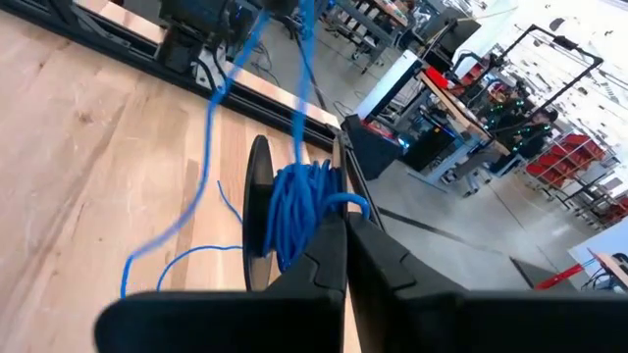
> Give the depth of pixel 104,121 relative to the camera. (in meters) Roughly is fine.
~0.37 meters
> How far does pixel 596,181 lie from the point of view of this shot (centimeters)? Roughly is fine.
~423 centimeters
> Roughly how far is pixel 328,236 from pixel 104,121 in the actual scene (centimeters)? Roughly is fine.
~39 centimeters
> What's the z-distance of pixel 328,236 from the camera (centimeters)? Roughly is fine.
~8 centimeters
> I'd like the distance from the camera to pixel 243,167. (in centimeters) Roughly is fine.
~47 centimeters
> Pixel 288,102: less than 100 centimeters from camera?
yes
